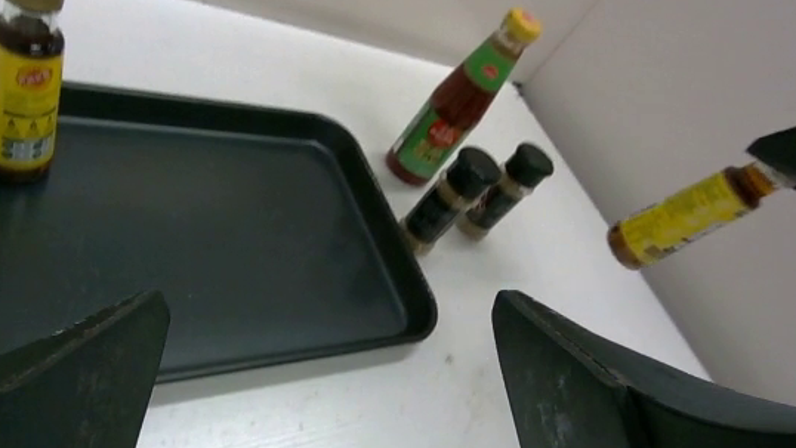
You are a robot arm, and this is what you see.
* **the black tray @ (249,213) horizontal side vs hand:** Left
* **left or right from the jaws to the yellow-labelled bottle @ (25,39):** Left
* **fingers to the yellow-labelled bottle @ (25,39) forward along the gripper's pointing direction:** 19.4 cm
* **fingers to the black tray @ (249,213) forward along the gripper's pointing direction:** 22.6 cm
